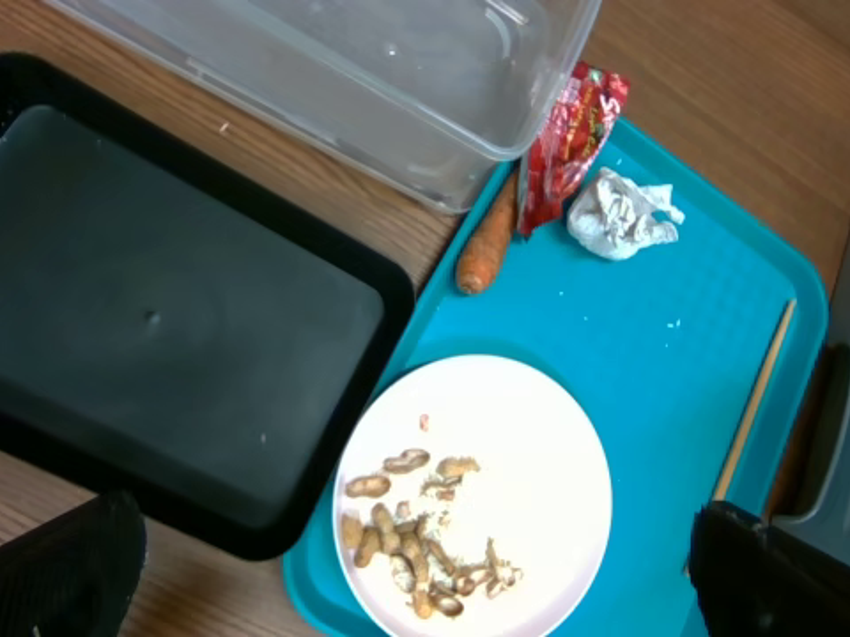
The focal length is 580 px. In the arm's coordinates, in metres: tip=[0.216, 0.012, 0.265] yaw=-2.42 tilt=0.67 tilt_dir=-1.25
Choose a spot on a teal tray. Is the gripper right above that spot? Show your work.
Teal tray: pixel (649, 328)
Going straight down, the gripper lands at: (284, 438)
Error right in the picture: about 0.265 m
Error up in the picture: about 0.081 m
Picture right, in the arm's axes = (cos(yaw), sin(yaw)) = (cos(-2.42), sin(-2.42)) = (-0.751, -0.661)
Picture up, in the arm's axes = (-sin(yaw), cos(yaw)) = (0.661, -0.751)
Move = error right * picture right + error up * picture up = 0.265 * (-0.751, -0.661) + 0.081 * (0.661, -0.751) = (-0.145, -0.236) m
New position = tip + move = (0.216, 0.012) + (-0.145, -0.236) = (0.071, -0.224) m
Distance to move = sqrt((-0.145)^2 + (-0.236)^2) = 0.277 m
Lined up (within 0.02 m)? 0.277 >= 0.02, so no
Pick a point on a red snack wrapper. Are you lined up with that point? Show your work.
Red snack wrapper: pixel (556, 161)
Going straight down, the gripper lands at: (284, 438)
Error right in the picture: about 0.175 m
Error up in the picture: about 0.191 m
Picture right, in the arm's axes = (cos(yaw), sin(yaw)) = (cos(-2.42), sin(-2.42)) = (-0.751, -0.661)
Picture up, in the arm's axes = (-sin(yaw), cos(yaw)) = (0.661, -0.751)
Move = error right * picture right + error up * picture up = 0.175 * (-0.751, -0.661) + 0.191 * (0.661, -0.751) = (-0.005, -0.259) m
New position = tip + move = (0.216, 0.012) + (-0.005, -0.259) = (0.211, -0.247) m
Distance to move = sqrt((-0.005)^2 + (-0.259)^2) = 0.259 m
Lined up (within 0.02 m)? 0.259 >= 0.02, so no
